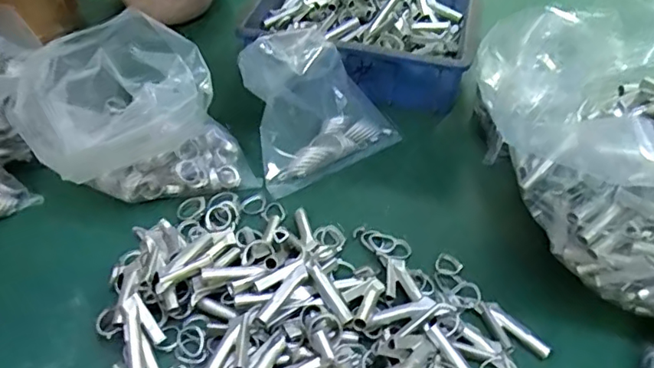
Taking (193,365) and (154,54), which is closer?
(193,365)

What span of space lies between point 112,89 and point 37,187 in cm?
11.5

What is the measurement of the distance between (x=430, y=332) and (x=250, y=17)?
377mm

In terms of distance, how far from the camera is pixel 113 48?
496 millimetres

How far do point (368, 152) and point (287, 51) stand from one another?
0.129 meters

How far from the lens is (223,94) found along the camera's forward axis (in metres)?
0.605

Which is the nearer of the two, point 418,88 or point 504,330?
point 504,330

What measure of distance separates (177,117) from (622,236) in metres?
0.330

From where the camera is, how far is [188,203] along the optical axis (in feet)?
1.578

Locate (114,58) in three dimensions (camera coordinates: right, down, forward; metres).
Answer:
(-0.194, -0.114, 0.505)

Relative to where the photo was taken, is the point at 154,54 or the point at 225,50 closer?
the point at 154,54

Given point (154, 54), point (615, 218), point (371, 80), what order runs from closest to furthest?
point (615, 218)
point (154, 54)
point (371, 80)

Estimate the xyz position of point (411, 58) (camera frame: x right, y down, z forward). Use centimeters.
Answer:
(8.3, -12.4, 54.7)

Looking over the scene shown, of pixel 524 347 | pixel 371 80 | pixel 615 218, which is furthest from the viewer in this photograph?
pixel 371 80

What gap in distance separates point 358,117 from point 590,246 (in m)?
0.248

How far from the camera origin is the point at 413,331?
382 mm

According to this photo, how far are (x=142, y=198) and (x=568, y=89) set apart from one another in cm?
37.3

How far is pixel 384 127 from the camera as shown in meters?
0.546

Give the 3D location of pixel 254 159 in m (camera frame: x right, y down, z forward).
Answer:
(-0.067, -0.022, 0.516)

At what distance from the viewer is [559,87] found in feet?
1.507

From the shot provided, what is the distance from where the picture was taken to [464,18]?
0.587m

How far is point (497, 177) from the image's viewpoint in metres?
0.523

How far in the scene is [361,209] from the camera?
1.632 feet
